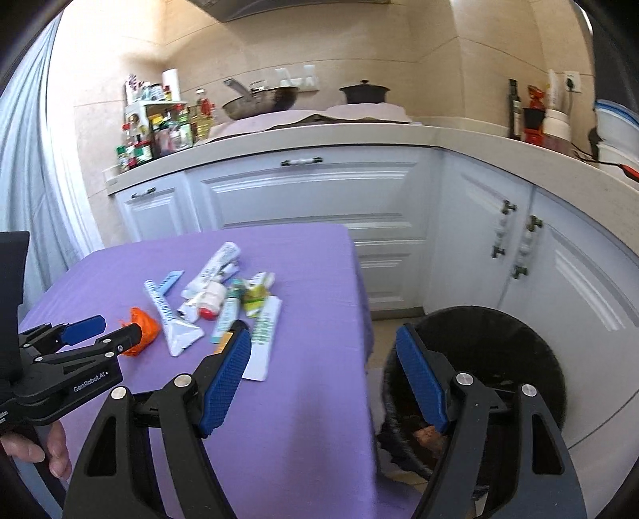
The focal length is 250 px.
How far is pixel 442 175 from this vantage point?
0.64 metres

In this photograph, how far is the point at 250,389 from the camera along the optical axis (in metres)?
0.17

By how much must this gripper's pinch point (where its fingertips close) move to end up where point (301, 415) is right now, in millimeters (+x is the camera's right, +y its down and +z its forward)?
(-16, 69, 23)

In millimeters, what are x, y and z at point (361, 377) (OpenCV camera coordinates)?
(30, 85, 178)

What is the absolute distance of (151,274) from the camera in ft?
1.12

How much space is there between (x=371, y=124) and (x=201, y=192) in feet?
1.84

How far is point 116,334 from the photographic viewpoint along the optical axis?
0.13m

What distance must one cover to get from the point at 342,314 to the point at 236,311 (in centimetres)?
11.2

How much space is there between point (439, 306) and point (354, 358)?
675 millimetres

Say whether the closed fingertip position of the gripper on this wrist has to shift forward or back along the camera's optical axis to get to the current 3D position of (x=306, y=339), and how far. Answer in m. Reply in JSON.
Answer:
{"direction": "forward", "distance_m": 0.087}

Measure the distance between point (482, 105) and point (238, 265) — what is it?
2.833 ft

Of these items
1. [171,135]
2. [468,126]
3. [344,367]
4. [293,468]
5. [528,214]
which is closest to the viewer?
[293,468]

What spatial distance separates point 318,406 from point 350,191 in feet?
2.10

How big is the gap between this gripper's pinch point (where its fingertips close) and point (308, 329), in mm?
101

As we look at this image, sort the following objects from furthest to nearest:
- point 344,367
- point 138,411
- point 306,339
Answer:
point 306,339 → point 344,367 → point 138,411

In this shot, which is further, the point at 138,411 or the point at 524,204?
the point at 524,204

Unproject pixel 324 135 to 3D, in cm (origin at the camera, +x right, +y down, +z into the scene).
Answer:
(0.4, -36.0, 59.4)

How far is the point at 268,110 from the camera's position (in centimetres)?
74.1

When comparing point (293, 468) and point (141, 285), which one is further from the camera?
point (141, 285)

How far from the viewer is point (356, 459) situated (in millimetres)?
121

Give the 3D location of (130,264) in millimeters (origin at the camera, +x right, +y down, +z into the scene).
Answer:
(-383, -8, 380)

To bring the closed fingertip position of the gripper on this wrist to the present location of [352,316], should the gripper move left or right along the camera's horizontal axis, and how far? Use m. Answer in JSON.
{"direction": "right", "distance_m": 0.028}

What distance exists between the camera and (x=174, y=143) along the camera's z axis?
0.72m

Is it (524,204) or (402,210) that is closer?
(524,204)

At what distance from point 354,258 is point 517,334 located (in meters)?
0.29

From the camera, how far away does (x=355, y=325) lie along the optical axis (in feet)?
0.74

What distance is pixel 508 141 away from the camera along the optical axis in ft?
0.93
